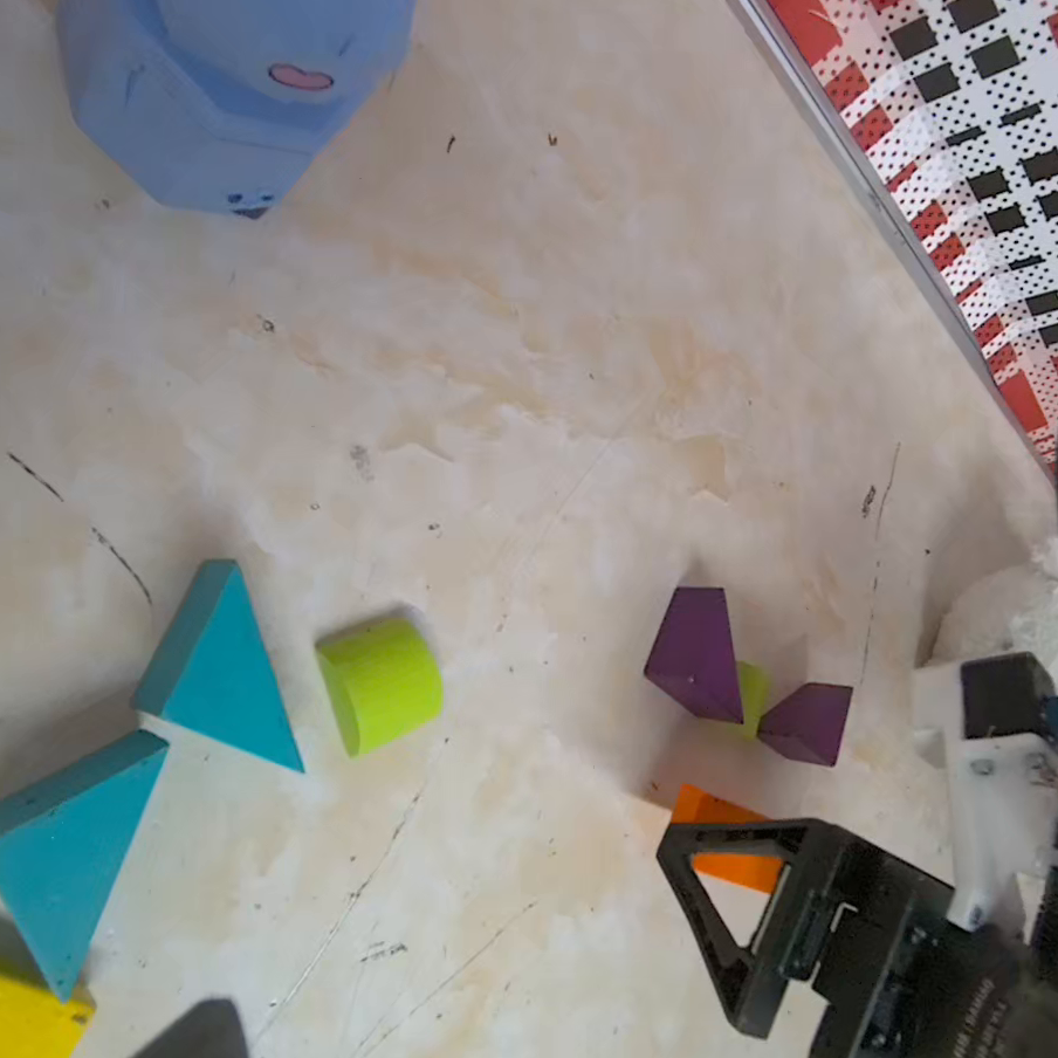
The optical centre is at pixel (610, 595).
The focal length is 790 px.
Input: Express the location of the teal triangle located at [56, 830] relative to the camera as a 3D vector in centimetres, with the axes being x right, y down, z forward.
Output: (-12.9, 5.0, 17.9)
